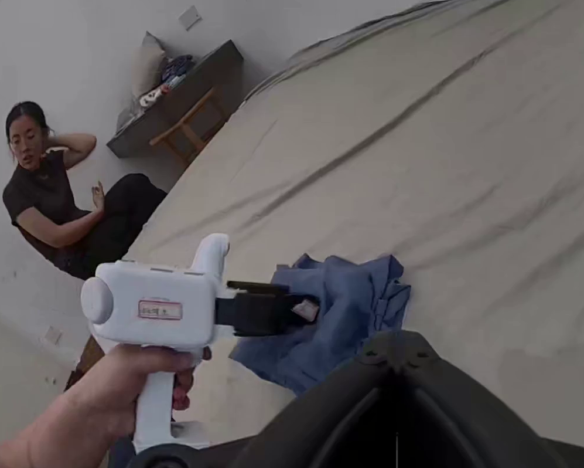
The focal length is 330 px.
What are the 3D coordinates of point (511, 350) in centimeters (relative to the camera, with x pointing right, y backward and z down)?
(19.7, -25.5, 11.8)

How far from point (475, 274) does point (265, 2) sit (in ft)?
5.16

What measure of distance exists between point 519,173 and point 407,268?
19.7cm

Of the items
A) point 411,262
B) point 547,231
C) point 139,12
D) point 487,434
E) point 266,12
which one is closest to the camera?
point 487,434

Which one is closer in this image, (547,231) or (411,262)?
(547,231)

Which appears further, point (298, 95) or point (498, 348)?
point (298, 95)

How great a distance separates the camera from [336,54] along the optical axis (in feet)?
3.75

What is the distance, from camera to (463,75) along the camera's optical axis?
1.871 ft

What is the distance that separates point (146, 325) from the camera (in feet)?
0.83

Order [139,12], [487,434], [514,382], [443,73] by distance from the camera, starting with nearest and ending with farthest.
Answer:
[487,434] < [514,382] < [443,73] < [139,12]

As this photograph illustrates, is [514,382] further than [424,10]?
No

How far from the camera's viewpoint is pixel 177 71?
1745 mm

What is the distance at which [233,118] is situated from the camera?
4.421 ft

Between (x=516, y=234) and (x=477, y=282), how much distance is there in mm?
75

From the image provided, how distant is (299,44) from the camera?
1.48 metres

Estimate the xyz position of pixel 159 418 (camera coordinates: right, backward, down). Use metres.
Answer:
(-0.130, -0.267, 0.163)

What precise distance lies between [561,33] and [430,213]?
0.57 m

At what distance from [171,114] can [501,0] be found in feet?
4.73

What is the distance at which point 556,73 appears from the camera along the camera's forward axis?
0.41m

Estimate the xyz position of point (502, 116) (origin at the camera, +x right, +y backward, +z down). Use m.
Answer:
(0.329, -0.433, -0.189)

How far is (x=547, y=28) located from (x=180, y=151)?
1.73 meters

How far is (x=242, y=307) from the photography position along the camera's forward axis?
293 mm

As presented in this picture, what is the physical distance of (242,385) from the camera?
1.471ft
